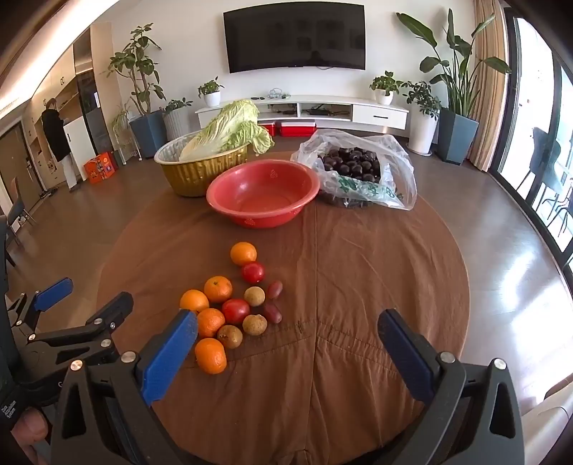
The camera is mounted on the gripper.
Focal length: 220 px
Measured from the camera, the spot at pixel (271,321) is 0.240m away.
Seen from the camera, the spot at pixel (139,206) lies further off than the spot at pixel (342,244) by about 1.061m.
The spot at pixel (202,79) lies at roughly 1.652m from the camera.
